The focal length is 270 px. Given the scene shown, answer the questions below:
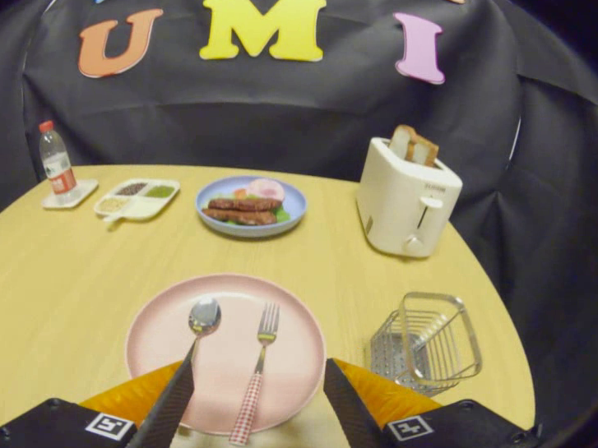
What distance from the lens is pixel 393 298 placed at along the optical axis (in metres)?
0.334

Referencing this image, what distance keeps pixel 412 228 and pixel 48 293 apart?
21.73 inches

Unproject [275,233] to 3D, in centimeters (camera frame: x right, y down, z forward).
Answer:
(-3.7, 1.6, 41.2)

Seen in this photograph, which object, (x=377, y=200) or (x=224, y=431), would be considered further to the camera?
(x=377, y=200)

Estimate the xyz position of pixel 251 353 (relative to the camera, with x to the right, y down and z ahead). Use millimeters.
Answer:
(-44, 145, 229)

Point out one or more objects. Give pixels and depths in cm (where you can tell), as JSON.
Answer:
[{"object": "spoon", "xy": [204, 316], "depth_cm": 24.8}, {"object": "white divided dish", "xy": [137, 198], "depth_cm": 44.7}, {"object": "empty wire cutlery holder", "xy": [428, 344]}, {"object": "fork", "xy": [255, 373], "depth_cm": 20.6}, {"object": "white toaster", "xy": [405, 197], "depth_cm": 36.4}, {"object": "water bottle", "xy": [57, 162]}]

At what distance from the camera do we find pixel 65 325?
19.7 centimetres

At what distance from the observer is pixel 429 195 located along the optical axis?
351mm

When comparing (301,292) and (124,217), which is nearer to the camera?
(301,292)

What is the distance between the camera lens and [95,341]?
195 mm

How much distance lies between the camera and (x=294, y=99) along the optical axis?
2.175 ft

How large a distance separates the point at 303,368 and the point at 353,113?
28.17 inches

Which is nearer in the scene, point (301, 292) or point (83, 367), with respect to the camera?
point (83, 367)

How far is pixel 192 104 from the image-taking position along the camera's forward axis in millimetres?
650

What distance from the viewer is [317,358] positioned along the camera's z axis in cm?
22.2

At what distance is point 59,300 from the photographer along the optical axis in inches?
8.80

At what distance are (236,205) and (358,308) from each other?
263mm

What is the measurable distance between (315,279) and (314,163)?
509 millimetres
